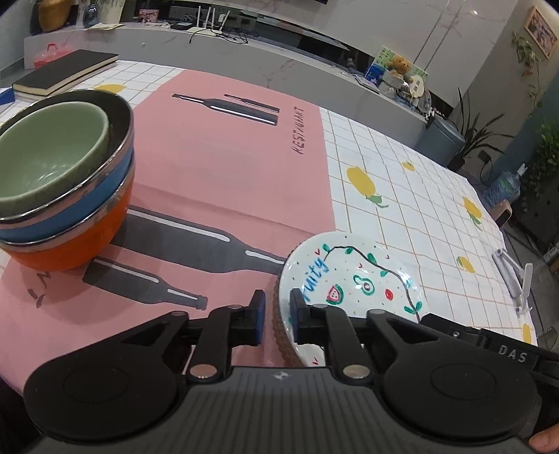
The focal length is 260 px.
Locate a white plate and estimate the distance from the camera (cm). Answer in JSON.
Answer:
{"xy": [353, 275], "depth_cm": 22.3}

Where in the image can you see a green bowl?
[52,163]

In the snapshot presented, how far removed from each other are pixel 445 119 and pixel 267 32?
1.392m

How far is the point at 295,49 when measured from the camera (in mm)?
1402

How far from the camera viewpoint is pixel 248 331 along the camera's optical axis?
95 millimetres

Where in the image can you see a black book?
(66,71)

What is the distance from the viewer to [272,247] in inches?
9.45

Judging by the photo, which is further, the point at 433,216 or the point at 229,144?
the point at 433,216

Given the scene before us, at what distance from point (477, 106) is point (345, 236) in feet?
7.025

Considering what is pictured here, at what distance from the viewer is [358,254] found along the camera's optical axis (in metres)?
0.238

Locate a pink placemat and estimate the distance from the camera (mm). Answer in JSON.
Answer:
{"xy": [227, 157], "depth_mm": 300}

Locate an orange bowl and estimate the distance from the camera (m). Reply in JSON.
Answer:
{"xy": [80, 240], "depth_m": 0.121}

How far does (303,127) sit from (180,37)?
4.390ft

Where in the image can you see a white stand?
[514, 275]

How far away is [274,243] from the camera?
0.802 ft

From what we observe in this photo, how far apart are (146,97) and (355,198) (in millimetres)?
359

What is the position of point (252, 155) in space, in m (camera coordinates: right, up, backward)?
(-0.035, 0.098, -0.318)

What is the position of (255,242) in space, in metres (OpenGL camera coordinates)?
(-0.022, -0.008, -0.237)

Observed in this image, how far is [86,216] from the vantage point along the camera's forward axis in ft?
0.375

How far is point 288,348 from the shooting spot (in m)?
0.160

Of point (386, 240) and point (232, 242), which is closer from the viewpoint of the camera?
point (232, 242)

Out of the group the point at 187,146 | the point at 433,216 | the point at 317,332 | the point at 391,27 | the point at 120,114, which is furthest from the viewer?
the point at 391,27

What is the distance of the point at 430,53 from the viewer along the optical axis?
4.112 feet
